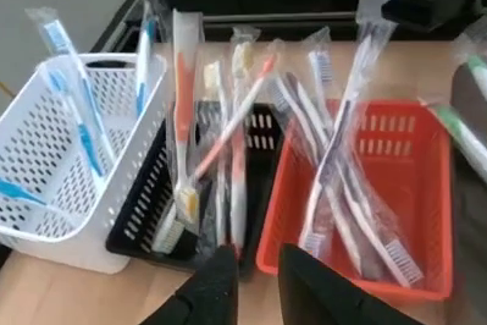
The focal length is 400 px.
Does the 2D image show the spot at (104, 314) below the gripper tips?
yep

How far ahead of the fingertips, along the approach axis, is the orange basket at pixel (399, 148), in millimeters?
217 millimeters

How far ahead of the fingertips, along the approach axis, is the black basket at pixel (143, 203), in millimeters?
203 millimeters

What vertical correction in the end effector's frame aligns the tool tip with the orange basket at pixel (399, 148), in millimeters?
down 24 millimeters

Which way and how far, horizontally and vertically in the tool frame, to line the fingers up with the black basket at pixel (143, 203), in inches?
left 2.8 inches, then down 2.6 inches

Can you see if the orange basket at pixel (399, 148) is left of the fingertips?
nope

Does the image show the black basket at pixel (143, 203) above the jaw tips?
yep

